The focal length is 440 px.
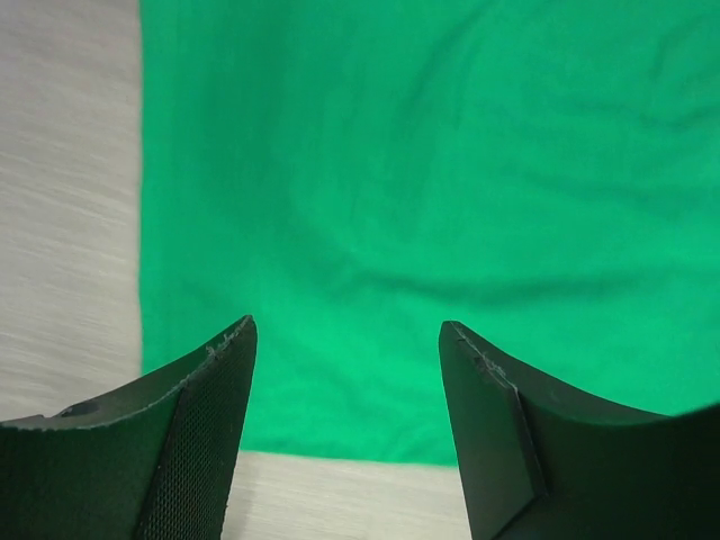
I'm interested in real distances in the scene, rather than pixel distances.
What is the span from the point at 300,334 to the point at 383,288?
6.6 cm

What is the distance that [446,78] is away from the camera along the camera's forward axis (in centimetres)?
25.4

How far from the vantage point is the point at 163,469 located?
7.5 centimetres

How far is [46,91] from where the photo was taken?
9.88 inches

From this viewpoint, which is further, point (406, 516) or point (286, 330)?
point (406, 516)

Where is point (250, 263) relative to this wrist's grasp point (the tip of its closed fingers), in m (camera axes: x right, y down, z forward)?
(-0.069, -0.024, 0.139)

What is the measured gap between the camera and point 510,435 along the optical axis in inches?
3.30

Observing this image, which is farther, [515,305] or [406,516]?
[406,516]

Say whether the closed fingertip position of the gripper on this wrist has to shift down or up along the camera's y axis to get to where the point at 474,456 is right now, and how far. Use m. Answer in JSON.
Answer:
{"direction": "down", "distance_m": 0.027}

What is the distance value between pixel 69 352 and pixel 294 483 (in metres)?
0.194

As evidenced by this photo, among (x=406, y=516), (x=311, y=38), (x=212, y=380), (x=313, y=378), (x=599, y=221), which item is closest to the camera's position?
(x=212, y=380)

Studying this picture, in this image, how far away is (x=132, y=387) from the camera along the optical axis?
3.44 inches

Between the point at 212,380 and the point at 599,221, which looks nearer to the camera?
the point at 212,380

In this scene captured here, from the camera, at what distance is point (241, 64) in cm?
24.9

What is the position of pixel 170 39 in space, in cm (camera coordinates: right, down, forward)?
(-10.6, -13.0, 24.4)

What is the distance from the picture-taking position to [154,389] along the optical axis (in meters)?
0.085

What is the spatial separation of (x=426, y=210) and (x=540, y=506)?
0.221m

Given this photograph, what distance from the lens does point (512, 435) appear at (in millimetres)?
83

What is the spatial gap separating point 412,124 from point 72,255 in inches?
9.13

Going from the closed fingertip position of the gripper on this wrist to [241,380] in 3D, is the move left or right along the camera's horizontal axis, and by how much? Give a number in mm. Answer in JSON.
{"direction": "left", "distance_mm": 31}

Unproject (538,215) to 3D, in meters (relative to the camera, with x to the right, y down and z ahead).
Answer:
(0.113, -0.036, 0.281)

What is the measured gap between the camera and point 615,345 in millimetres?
314

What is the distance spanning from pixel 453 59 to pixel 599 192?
0.124m

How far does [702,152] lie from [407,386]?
0.242 m

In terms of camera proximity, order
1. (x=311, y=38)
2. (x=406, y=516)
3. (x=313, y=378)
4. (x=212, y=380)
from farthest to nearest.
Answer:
(x=406, y=516) → (x=313, y=378) → (x=311, y=38) → (x=212, y=380)

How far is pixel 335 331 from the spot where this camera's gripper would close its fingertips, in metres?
0.159

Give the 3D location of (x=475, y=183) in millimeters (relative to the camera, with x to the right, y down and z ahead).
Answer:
(71, -55, 273)
